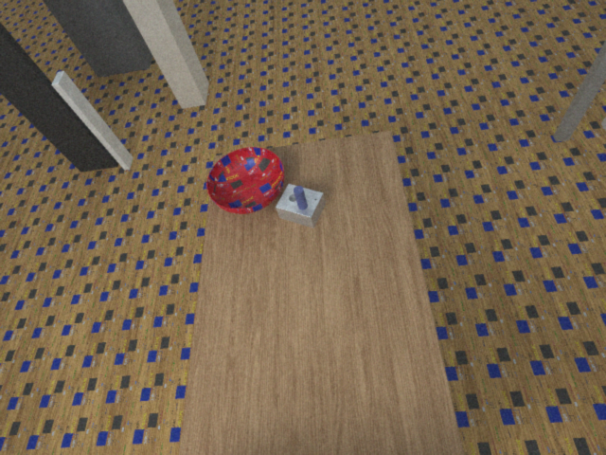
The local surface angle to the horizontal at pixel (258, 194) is 0 deg.
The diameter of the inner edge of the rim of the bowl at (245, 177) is 21.5 centimetres.
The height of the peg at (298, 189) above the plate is 7.0 centimetres.
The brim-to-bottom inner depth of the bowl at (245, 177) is 6.4 centimetres.
